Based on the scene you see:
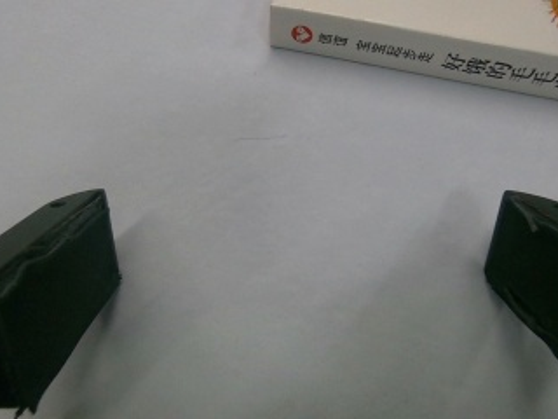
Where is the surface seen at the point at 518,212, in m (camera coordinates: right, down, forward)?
(0.047, 0.001, 0.075)

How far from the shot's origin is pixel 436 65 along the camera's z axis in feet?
0.400

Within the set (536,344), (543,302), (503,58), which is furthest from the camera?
(503,58)

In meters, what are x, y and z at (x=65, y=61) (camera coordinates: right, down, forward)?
(-0.071, -0.049, 0.125)

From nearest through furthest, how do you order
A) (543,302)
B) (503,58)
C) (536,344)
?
(543,302) → (536,344) → (503,58)

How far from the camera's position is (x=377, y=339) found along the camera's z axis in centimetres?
9.3

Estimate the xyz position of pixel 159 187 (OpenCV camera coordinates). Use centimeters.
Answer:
(-3.4, -0.6, 10.7)

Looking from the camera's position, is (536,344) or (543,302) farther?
(536,344)

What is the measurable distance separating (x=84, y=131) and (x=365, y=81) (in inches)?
3.55

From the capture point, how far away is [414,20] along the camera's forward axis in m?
0.115

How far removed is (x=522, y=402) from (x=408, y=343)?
28 mm

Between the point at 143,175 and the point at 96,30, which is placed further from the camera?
the point at 96,30

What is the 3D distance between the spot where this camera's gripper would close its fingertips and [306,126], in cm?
2.8

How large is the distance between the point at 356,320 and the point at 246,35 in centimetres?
10.0

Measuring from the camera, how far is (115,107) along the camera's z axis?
118 mm

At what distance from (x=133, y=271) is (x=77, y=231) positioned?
31mm

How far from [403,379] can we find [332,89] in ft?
0.285

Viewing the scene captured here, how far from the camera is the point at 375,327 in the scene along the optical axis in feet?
0.308

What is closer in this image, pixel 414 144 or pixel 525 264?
pixel 525 264

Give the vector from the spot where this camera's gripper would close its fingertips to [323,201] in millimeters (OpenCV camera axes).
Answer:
(3, -4, -4)

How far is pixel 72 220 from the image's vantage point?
70 millimetres

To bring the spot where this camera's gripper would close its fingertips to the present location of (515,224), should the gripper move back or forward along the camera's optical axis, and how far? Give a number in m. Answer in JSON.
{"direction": "back", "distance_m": 0.035}

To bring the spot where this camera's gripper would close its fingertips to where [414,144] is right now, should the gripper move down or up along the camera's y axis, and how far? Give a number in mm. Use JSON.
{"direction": "up", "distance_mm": 22}

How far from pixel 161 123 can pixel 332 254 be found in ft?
0.214

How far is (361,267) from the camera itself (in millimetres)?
100

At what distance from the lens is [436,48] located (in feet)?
0.383

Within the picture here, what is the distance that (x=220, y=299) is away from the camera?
0.314 ft
